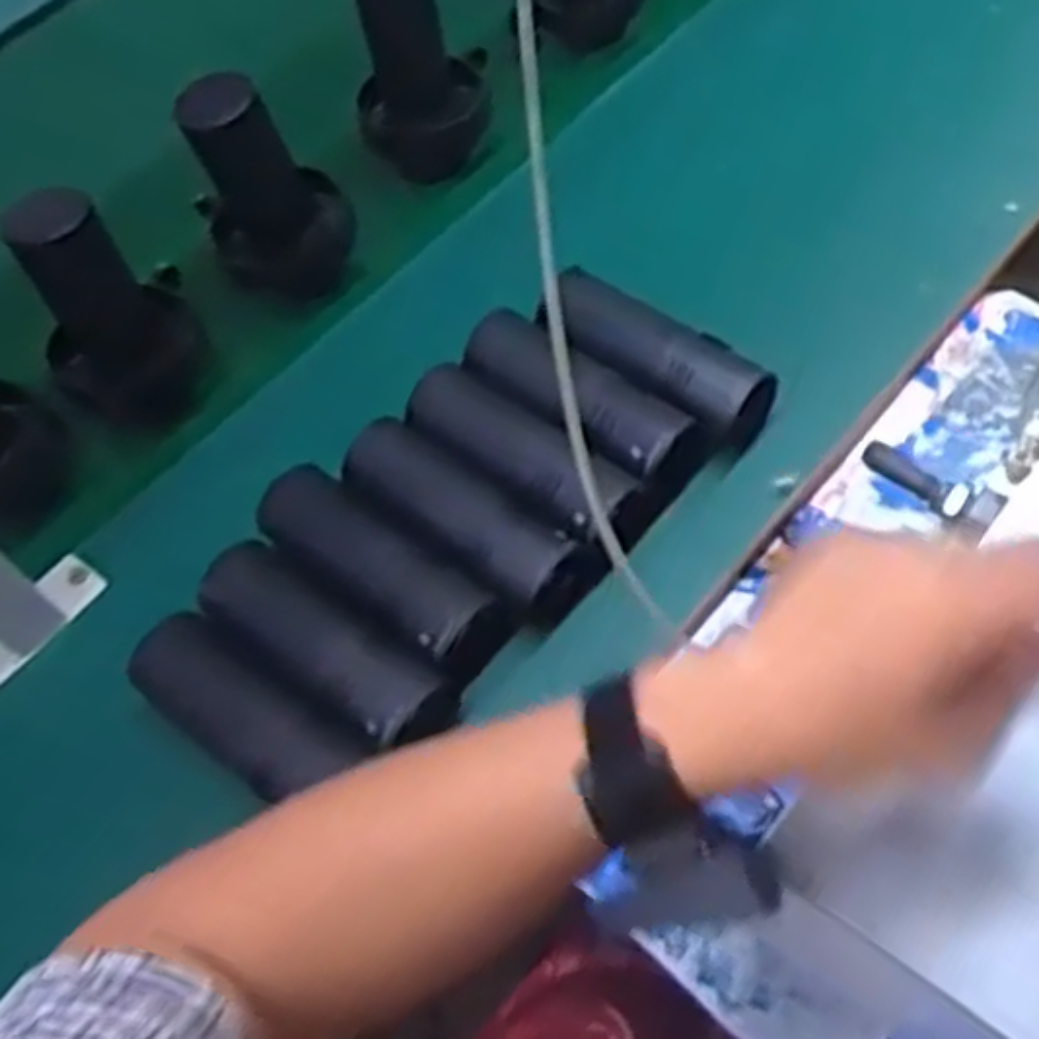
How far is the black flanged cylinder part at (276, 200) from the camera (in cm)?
81.9
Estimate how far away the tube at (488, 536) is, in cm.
72.1
